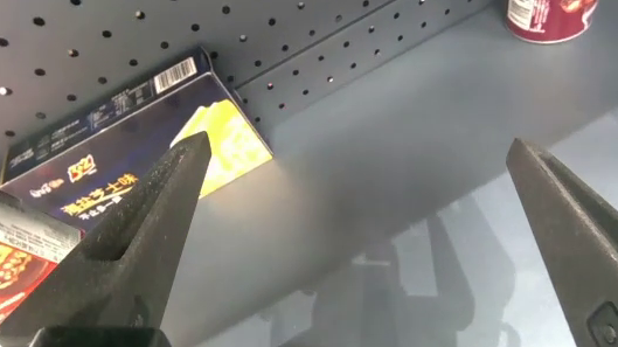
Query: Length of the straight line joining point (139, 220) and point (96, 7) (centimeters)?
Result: 21.0 cm
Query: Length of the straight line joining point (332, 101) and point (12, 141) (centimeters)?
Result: 24.7 cm
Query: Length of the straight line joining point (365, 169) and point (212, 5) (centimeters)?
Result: 16.3 cm
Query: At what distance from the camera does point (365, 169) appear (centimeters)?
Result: 30.5 cm
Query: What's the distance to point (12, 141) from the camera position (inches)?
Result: 11.0 in
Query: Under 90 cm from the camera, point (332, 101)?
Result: yes
